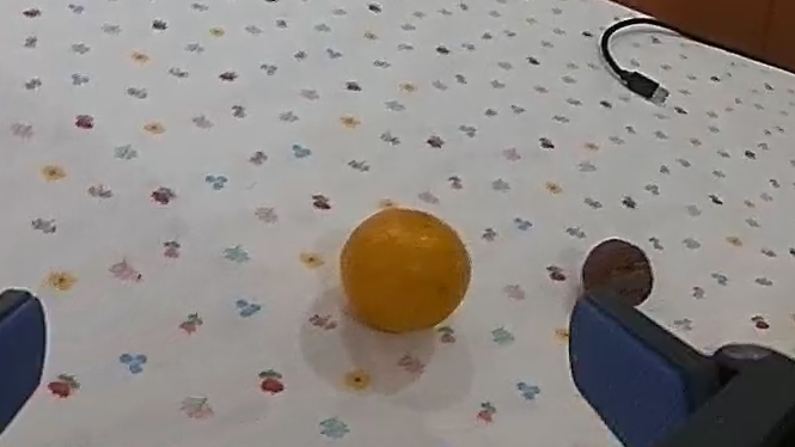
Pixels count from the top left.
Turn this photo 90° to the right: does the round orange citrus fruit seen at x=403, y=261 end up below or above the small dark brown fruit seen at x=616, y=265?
above

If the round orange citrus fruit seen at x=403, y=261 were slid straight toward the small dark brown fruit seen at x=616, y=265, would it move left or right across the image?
right

